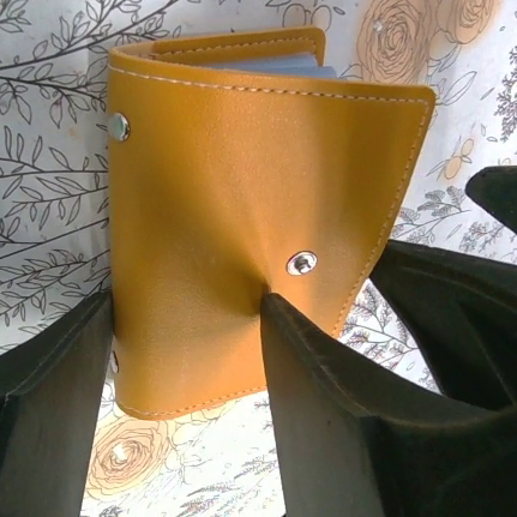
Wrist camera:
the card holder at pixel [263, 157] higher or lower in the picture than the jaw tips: higher
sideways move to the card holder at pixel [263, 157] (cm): 1.8 right
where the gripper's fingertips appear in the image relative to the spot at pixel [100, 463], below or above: above
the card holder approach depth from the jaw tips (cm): 0.9
